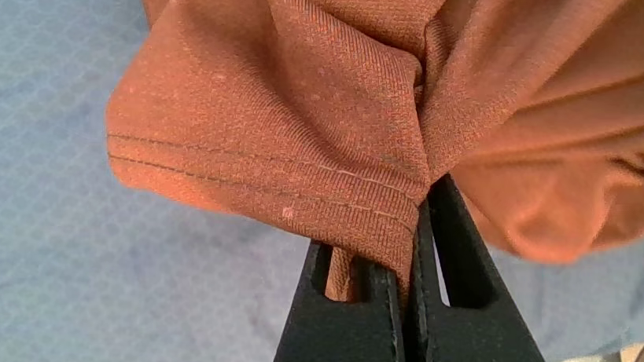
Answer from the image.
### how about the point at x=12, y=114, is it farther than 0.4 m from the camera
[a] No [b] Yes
a

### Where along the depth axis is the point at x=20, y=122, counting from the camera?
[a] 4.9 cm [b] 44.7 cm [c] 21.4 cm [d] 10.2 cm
c

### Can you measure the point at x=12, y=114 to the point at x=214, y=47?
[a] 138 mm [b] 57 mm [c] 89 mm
a

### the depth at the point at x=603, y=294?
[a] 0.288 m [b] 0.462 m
a

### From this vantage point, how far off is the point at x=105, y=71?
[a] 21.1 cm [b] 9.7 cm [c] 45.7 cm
a

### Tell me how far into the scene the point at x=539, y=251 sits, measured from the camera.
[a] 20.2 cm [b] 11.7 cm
a

